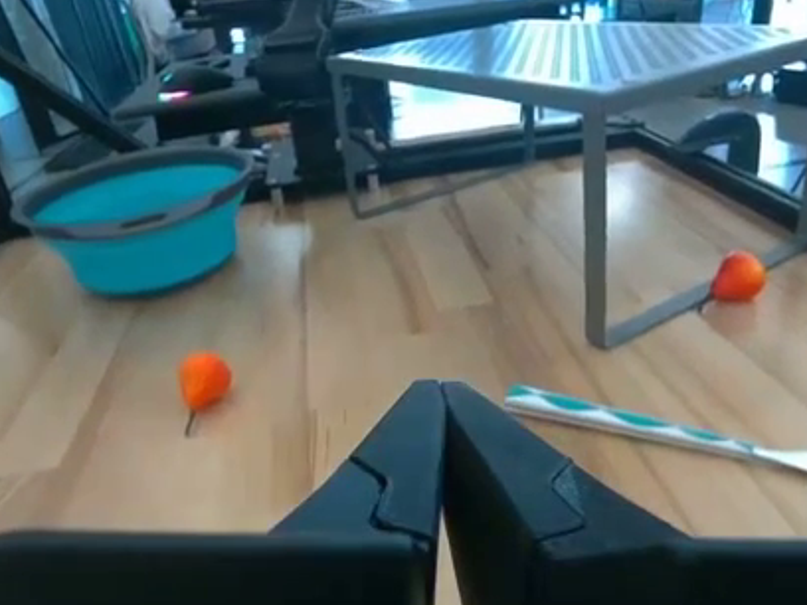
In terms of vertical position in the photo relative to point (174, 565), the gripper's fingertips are further up.
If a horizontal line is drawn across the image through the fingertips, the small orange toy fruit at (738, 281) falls above it.
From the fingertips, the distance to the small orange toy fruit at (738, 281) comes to 0.38 m.
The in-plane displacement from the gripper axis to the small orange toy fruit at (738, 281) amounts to 0.22 m right and 0.08 m down.
